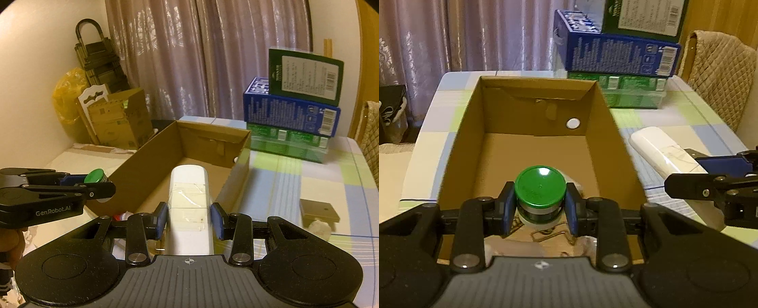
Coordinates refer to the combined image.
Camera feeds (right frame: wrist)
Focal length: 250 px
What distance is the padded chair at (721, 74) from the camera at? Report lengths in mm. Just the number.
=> 801
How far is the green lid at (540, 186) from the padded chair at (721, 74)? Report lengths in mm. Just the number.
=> 943
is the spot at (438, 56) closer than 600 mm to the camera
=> No
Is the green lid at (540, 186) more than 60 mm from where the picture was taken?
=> Yes
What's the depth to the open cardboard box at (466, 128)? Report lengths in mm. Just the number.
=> 334
